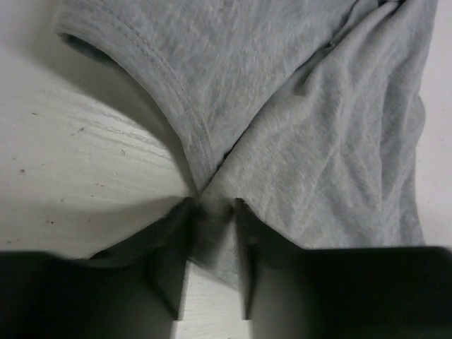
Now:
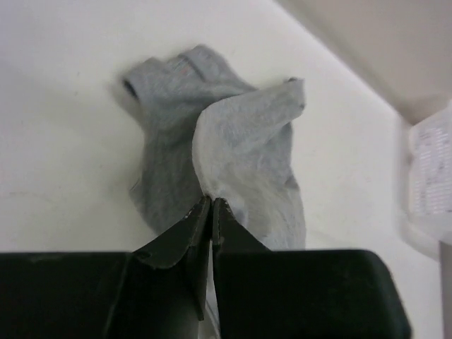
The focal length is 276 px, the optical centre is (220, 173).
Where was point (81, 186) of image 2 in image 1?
out of view
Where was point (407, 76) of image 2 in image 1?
out of view
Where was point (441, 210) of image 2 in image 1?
out of view
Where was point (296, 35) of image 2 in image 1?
out of view
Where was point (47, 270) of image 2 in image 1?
on the gripper
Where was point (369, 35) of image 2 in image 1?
out of view
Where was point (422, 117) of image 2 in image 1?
out of view
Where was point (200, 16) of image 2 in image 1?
out of view
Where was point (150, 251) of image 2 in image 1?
on the gripper
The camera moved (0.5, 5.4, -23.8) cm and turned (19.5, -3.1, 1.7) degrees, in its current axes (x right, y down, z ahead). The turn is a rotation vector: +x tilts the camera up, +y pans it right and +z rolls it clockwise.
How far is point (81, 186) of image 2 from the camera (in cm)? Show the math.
In image 1: out of view, so can't triangulate
Depth ~ 29.5 cm
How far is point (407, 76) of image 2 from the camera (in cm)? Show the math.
In image 1: out of view, so can't triangulate
Depth ~ 64.9 cm
